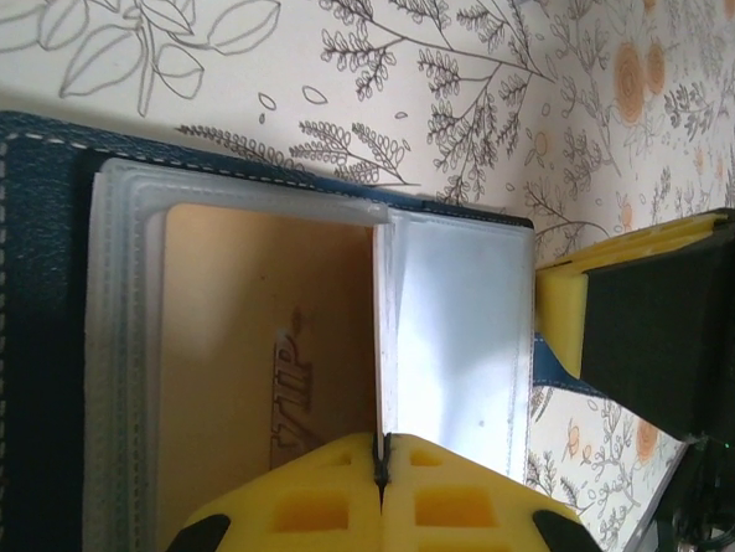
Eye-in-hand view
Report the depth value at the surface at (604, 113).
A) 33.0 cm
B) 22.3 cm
B) 22.3 cm
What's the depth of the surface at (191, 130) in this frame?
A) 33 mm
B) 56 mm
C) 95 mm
C) 95 mm
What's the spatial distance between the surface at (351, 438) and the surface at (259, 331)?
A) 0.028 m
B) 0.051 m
A) 0.028 m
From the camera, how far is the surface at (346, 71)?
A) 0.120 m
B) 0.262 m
A) 0.120 m
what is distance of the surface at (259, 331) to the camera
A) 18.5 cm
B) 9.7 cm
B) 9.7 cm
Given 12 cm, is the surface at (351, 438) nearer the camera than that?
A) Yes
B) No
A) Yes
